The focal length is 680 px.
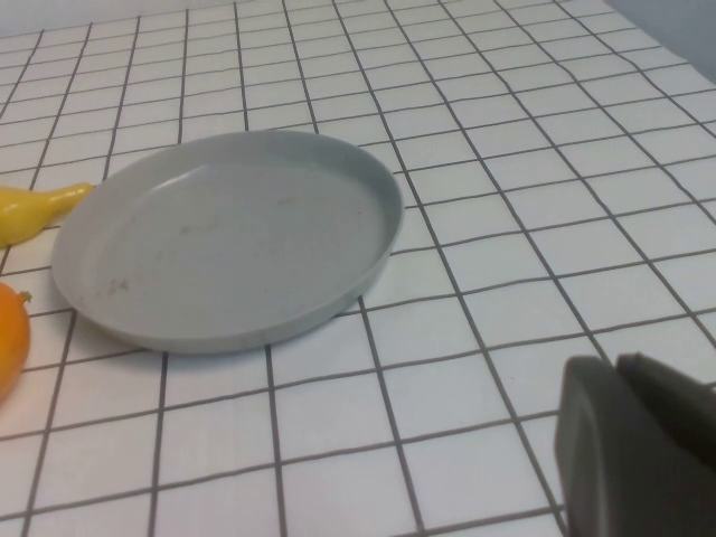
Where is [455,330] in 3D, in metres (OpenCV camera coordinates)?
(0.050, 0.024, 0.337)

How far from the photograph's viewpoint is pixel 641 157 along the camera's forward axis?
1.485ft

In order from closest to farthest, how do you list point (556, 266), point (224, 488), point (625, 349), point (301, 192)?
point (224, 488) < point (625, 349) < point (556, 266) < point (301, 192)

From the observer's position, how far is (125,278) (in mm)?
378

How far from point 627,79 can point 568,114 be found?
0.256 feet

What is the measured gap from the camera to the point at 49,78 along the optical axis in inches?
24.94

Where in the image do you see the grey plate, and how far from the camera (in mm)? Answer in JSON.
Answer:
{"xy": [229, 235], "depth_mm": 404}

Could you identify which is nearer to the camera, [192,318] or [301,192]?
[192,318]

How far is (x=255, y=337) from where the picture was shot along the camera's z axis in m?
0.320

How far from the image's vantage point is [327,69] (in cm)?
60.4

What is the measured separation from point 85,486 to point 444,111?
371 mm

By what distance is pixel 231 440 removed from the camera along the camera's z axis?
29.3 centimetres

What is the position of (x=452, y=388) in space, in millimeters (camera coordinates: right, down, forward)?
(44, 48, 308)

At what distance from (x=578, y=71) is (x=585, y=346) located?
32.3cm

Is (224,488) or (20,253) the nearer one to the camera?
(224,488)

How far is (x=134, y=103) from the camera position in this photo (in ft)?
1.890

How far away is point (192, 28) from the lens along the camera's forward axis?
0.713 meters

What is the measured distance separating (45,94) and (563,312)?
49.5cm
